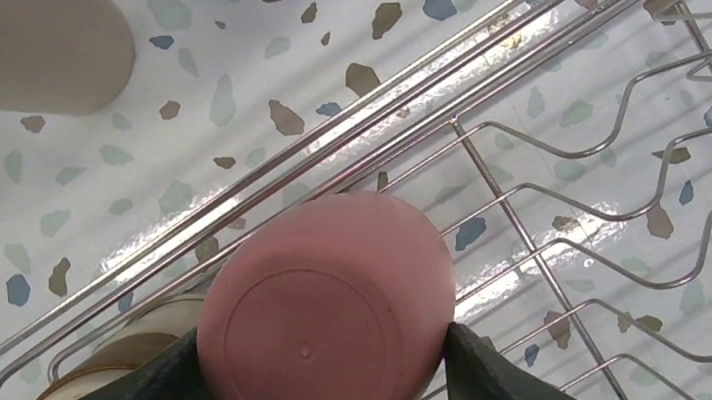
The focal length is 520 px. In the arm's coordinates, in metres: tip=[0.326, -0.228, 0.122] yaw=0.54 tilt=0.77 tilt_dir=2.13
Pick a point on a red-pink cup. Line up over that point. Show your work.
Red-pink cup: pixel (326, 316)
Going straight down, the gripper lands at: (334, 332)
Error right in the picture ≈ 0.000 m
Error up in the picture ≈ 0.012 m
Picture right, in the arm's axes = (cos(yaw), sin(yaw)) = (cos(0.54), sin(0.54)) = (0.858, 0.514)
Picture up, in the arm's axes = (-sin(yaw), cos(yaw)) = (-0.514, 0.858)
Move = error right × picture right + error up × picture up = 0.000 × (0.858, 0.514) + 0.012 × (-0.514, 0.858) = (-0.006, 0.010) m
Goal = tip + move = (0.326, -0.228) + (-0.006, 0.010) = (0.320, -0.218) m
Length of the move = √((-0.006)² + 0.010²) = 0.012 m
Lined up before moving (within 0.02 m)? 0.012 < 0.02, so yes
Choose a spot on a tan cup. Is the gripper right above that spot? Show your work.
Tan cup: pixel (27, 36)
Going straight down, the gripper lands at: (334, 332)
Error right in the picture ≈ -0.094 m
Error up in the picture ≈ 0.086 m
Picture right, in the arm's axes = (cos(yaw), sin(yaw)) = (cos(0.54), sin(0.54)) = (0.858, 0.514)
Picture up, in the arm's axes = (-sin(yaw), cos(yaw)) = (-0.514, 0.858)
Move = error right × picture right + error up × picture up = -0.094 × (0.858, 0.514) + 0.086 × (-0.514, 0.858) = (-0.125, 0.025) m
Goal = tip + move = (0.326, -0.228) + (-0.125, 0.025) = (0.201, -0.203) m
Length of the move = √((-0.125)² + 0.025²) = 0.127 m
Lined up (within 0.02 m)? 0.127 ≥ 0.02, so no
